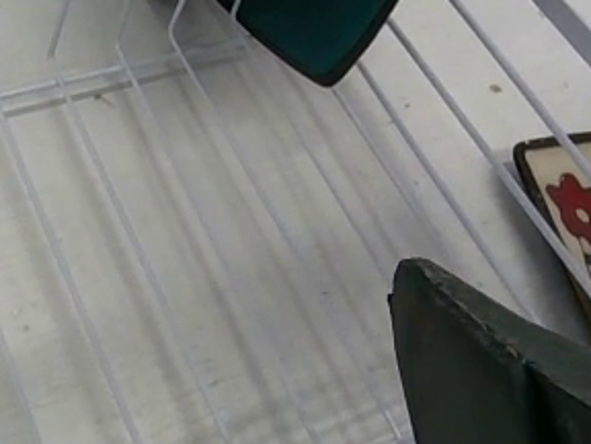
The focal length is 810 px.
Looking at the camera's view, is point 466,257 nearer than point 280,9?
No

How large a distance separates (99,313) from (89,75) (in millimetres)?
107

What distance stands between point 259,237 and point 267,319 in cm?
3.7

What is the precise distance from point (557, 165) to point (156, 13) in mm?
206

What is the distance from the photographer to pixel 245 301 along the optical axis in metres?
0.330

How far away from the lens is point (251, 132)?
373mm

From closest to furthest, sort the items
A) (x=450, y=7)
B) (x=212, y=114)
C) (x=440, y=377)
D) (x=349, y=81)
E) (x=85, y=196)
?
(x=440, y=377), (x=85, y=196), (x=212, y=114), (x=349, y=81), (x=450, y=7)

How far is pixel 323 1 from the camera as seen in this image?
0.323 metres

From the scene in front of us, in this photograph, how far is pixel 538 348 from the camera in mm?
103

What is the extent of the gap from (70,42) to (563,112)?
0.841 ft

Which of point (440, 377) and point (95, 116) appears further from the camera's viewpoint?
point (95, 116)

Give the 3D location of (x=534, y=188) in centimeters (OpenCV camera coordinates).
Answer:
(10.8, -1.6, 38.1)

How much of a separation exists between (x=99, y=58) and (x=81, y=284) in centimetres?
11.6

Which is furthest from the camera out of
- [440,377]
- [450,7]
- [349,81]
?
[450,7]

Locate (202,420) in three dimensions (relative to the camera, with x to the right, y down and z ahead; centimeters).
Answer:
(-3.5, 7.3, 30.1)

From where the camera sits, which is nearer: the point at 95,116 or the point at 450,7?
the point at 95,116

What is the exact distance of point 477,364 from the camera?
0.353ft

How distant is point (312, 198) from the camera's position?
0.365 meters

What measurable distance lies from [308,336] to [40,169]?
13.2 cm

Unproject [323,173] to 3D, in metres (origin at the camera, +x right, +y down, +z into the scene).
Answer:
(0.012, -0.022, 0.371)

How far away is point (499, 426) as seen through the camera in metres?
0.100

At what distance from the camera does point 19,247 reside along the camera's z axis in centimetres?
31.1

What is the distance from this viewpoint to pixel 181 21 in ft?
1.287
